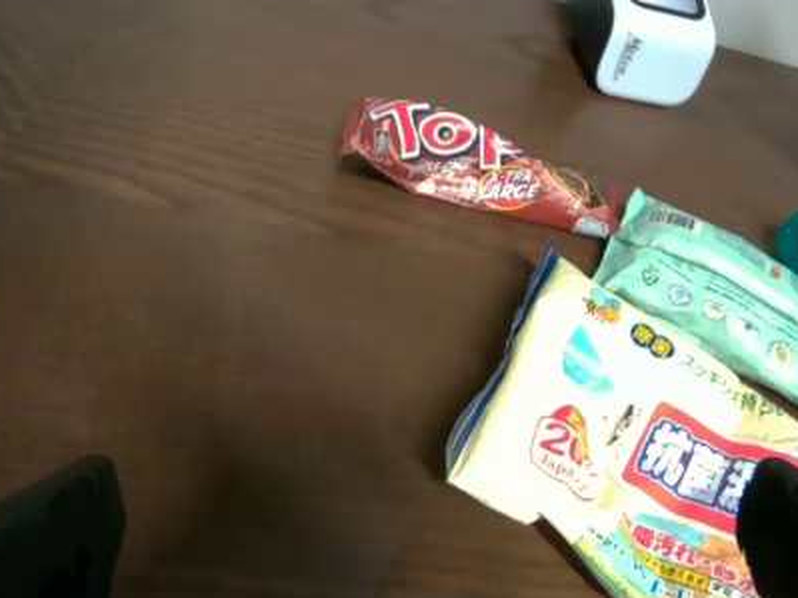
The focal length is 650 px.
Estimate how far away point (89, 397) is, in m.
0.225
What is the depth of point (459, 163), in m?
0.335
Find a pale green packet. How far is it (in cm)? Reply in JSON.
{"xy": [683, 267], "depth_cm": 32.7}
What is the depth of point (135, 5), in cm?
39.2
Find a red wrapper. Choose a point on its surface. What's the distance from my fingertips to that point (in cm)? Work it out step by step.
Where the fingertips would meet: pixel (420, 494), depth ≈ 9.5 cm
Red wrapper: pixel (443, 155), depth ≈ 33.3 cm
Forward = object depth - fingertip depth = 33.3 - 9.5 = 23.8 cm
Right of the fingertips ≈ 0.9 cm
Down from the fingertips ≈ -9.0 cm
Total distance = √(forward² + right² + down²) = √(23.8² + 0.9² + (-9.0)²) = 25.5 cm
